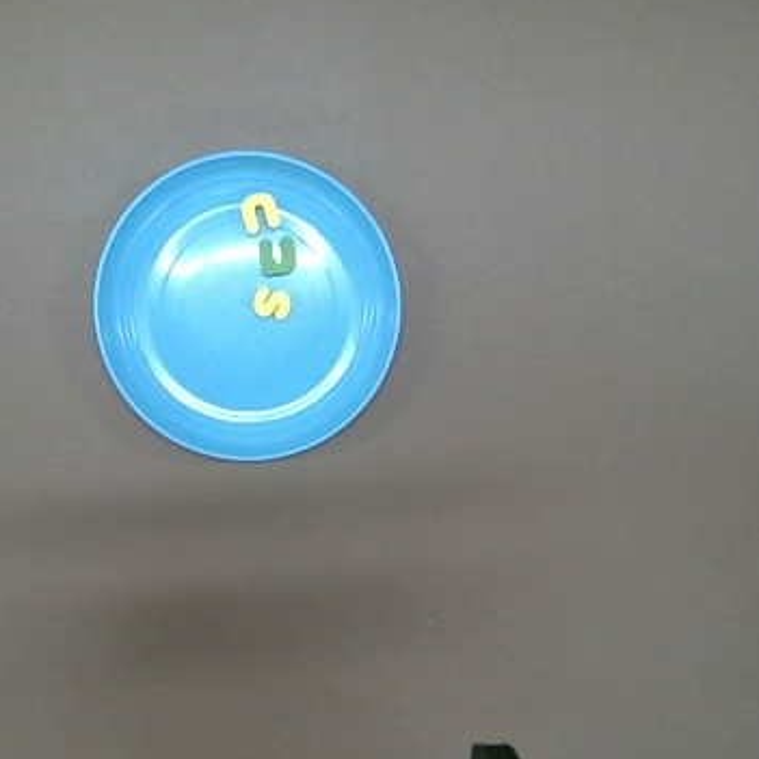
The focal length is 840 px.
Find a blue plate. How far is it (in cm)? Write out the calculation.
Position in the image: (176, 351)
Edge pixels: (247, 152), (247, 461)
Size in pixels = 461 - 152 = 309 px
True size: about 19.8 cm
Depth = focal length * true size / size in pixels = 840 * 19.8 / 309 = 53.8 cm
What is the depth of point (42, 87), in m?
0.536
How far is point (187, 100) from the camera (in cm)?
54.1
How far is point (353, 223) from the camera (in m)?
0.542
